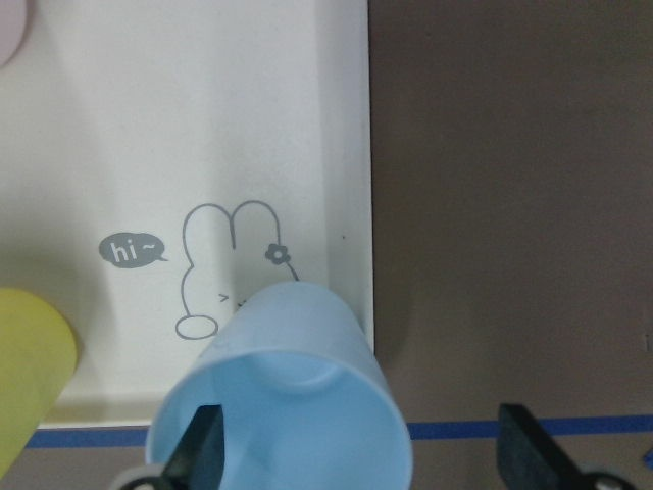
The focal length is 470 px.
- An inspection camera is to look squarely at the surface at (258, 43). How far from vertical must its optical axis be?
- 0 deg
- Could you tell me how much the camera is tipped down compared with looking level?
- 74 deg
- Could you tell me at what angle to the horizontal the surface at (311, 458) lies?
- 76 deg
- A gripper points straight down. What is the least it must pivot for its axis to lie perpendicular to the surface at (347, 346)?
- 88 deg
